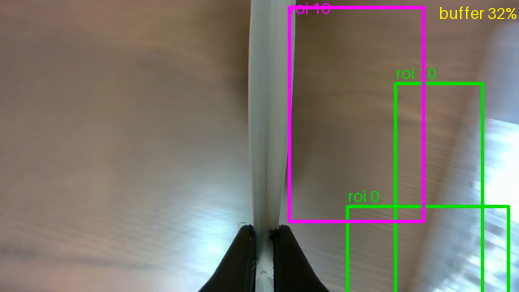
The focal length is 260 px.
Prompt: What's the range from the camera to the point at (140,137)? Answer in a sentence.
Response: The depth is 9.2 inches.

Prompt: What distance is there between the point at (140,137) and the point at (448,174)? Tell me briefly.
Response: ~11.3 inches

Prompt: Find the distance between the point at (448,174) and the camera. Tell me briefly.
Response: Maybe 9.7 inches.

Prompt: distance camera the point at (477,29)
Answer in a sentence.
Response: Its depth is about 9.3 inches.

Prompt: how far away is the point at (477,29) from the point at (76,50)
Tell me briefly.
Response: Close to 14.1 inches.

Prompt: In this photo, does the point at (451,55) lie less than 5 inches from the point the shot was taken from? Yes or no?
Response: No.

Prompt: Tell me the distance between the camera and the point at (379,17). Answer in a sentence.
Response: It's about 9.1 inches away.

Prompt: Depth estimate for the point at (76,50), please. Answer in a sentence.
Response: The depth is 8.9 inches.

